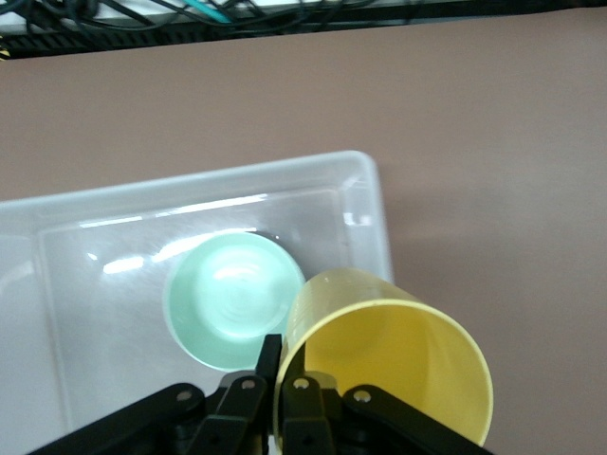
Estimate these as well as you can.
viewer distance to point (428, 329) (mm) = 172
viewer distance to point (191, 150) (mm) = 354
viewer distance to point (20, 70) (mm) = 348
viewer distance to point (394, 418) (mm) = 100
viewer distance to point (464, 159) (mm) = 364
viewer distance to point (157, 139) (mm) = 353
